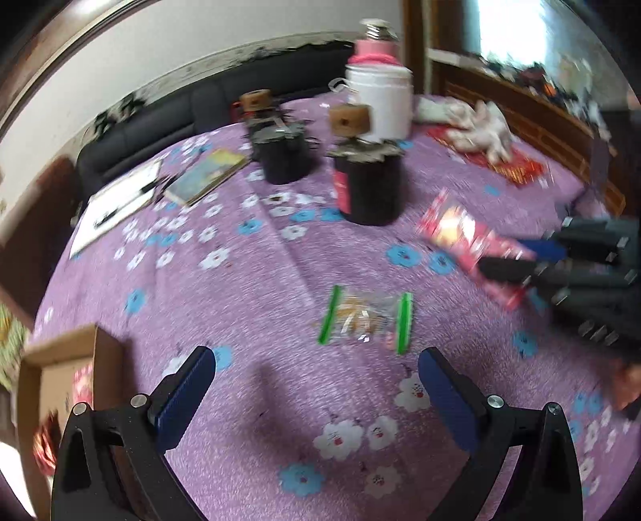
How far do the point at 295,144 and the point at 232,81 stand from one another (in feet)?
3.747

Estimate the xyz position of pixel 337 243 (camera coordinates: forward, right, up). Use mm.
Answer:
(186, 16, 25)

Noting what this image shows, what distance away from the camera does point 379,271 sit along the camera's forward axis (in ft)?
0.554

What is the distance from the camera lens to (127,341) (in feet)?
0.509

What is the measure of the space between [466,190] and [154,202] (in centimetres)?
39.0

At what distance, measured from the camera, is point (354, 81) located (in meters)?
0.232

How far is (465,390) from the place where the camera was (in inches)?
2.74

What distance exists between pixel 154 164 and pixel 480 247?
1.711 feet

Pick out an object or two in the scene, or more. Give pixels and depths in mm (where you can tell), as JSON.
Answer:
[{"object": "little green-edged snack", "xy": [366, 321], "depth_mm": 150}, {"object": "brown box", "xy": [59, 360]}]

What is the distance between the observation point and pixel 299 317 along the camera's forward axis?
6.13 inches

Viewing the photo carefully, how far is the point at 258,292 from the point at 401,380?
11.1cm

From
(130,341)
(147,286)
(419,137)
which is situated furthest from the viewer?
(419,137)

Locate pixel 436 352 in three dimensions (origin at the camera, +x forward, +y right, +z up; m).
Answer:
(0.097, 0.054, -0.034)

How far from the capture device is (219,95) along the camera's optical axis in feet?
2.947

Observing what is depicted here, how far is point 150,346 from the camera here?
0.152 m

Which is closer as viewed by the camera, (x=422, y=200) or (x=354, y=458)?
(x=354, y=458)

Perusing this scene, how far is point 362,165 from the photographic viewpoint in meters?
0.157
